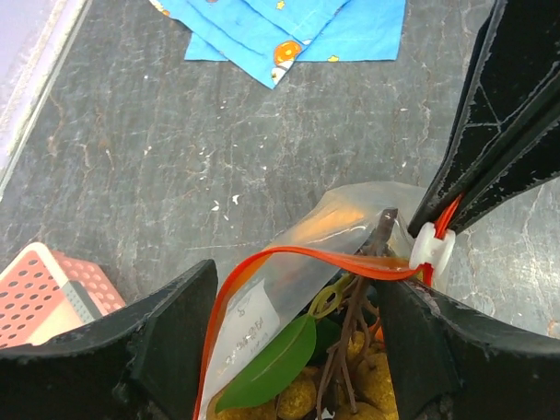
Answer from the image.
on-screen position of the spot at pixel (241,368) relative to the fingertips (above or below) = below
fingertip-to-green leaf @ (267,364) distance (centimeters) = 3.9
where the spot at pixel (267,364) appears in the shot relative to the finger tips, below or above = below
